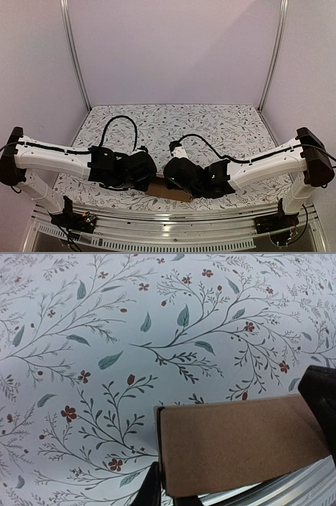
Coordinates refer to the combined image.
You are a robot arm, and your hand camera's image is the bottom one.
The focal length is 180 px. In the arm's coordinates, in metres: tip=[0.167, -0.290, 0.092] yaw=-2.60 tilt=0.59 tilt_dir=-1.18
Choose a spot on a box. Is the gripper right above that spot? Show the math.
Box: at (238, 448)
Going straight down, the gripper lands at: (166, 470)
Gap right in the picture ≈ 0.033 m
Gap up in the picture ≈ 0.015 m
Picture right, in the arm's axes = (cos(yaw), sin(yaw)) = (cos(-2.60), sin(-2.60)) = (-0.857, -0.516)
Picture up, in the arm's axes = (-sin(yaw), cos(yaw)) = (0.516, -0.857)
Move = gap right · picture right + gap up · picture up = 0.033 · (-0.857, -0.516) + 0.015 · (0.516, -0.857) = (-0.021, -0.030) m
Target = tip + move = (0.167, -0.290) + (-0.021, -0.030) = (0.146, -0.320) m
Distance to move = √((-0.021)² + (-0.030)²) = 0.037 m
Lined up (within 0.02 m)? 0.037 ≥ 0.02, so no
